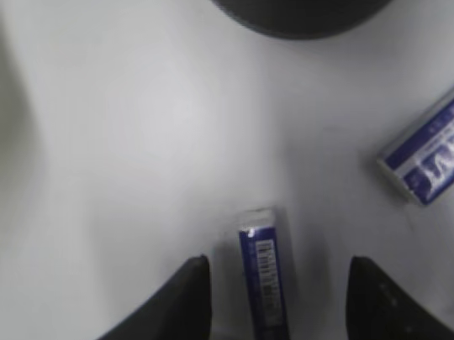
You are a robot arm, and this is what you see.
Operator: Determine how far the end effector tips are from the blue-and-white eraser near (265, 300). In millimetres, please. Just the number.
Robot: 6
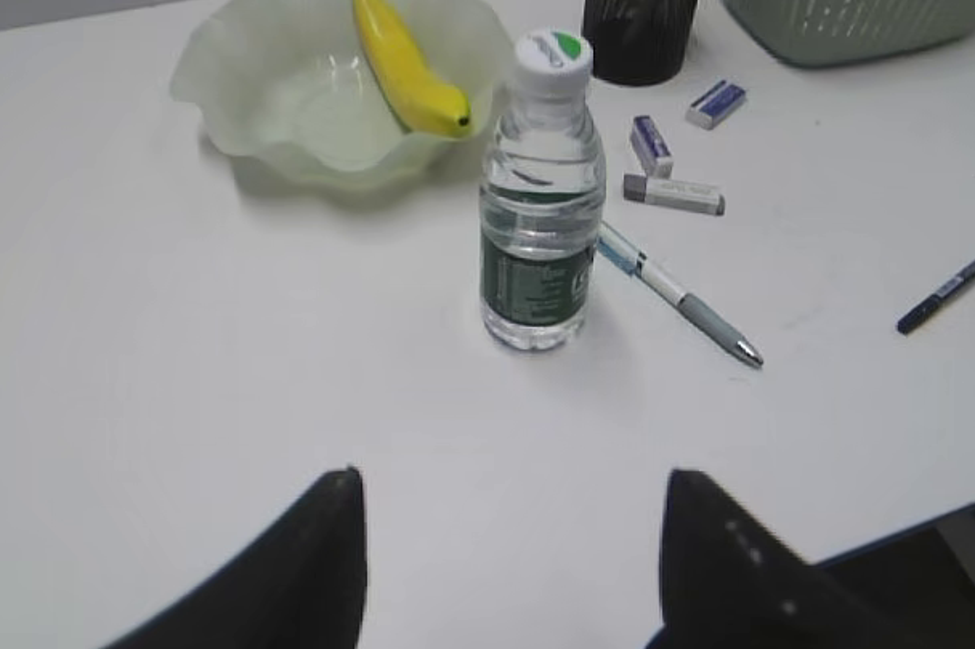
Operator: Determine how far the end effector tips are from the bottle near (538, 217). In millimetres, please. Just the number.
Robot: 236
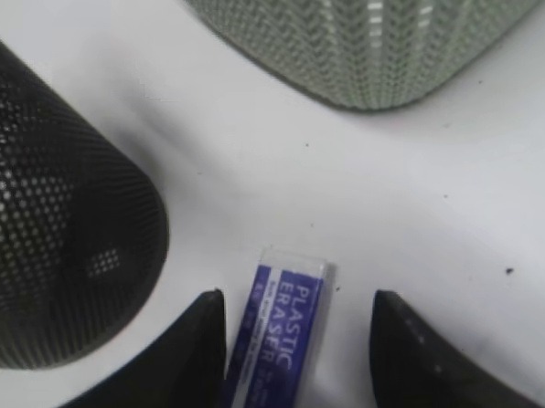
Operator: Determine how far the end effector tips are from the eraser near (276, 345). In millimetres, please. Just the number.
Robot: 6
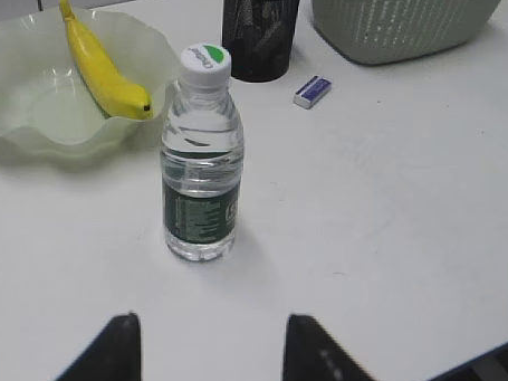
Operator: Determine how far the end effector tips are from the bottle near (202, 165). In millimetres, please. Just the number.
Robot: 244
